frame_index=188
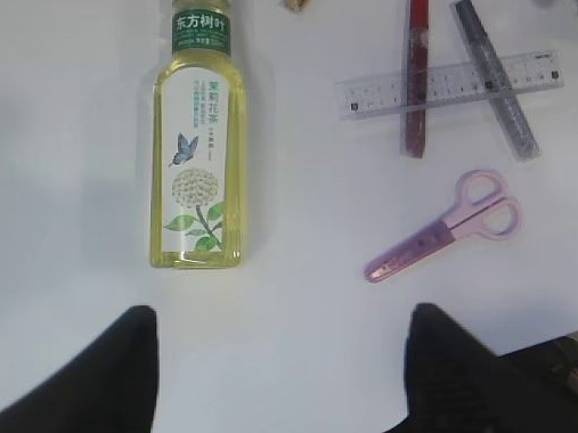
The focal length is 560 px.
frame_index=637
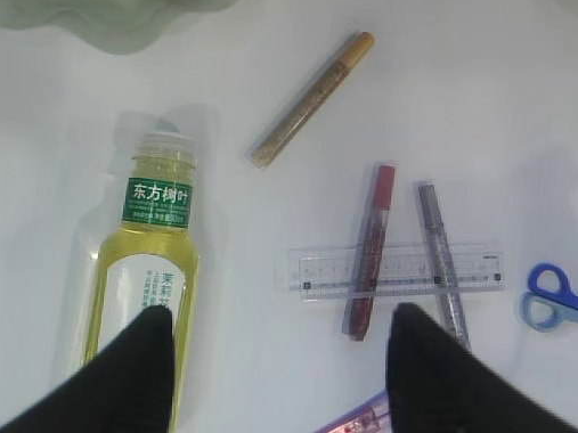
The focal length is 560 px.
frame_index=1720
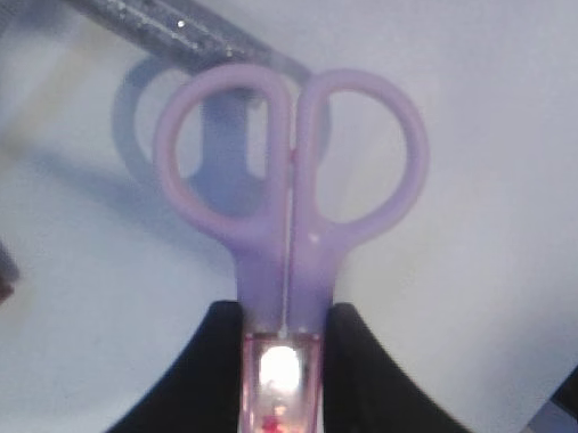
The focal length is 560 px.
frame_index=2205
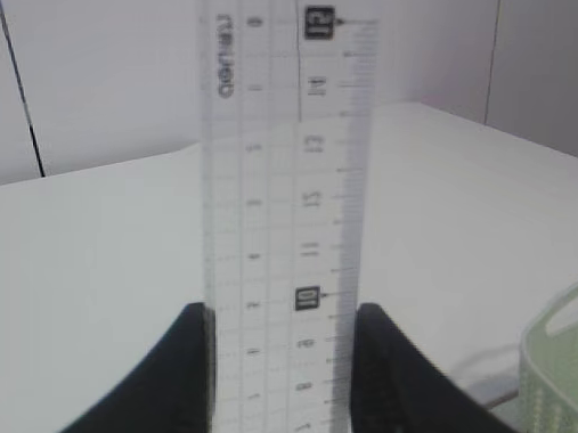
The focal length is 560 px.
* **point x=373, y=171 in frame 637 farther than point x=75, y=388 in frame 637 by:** 338 millimetres
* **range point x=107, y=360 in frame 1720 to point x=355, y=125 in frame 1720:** 90 millimetres
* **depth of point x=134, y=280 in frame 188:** 398 millimetres
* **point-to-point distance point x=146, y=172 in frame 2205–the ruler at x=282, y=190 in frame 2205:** 664 millimetres
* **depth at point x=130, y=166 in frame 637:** 377 millimetres
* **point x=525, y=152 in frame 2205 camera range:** 749 millimetres
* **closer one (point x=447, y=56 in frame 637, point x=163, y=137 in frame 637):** point x=163, y=137 in frame 637
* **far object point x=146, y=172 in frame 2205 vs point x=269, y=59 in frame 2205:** point x=146, y=172 in frame 2205
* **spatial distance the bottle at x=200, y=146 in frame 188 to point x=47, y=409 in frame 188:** 281 millimetres
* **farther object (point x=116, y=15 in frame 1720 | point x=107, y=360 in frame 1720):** point x=107, y=360 in frame 1720
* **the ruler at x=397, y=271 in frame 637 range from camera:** 420 millimetres
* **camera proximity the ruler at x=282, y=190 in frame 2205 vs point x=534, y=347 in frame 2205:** the ruler at x=282, y=190 in frame 2205
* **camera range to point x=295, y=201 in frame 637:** 407 millimetres
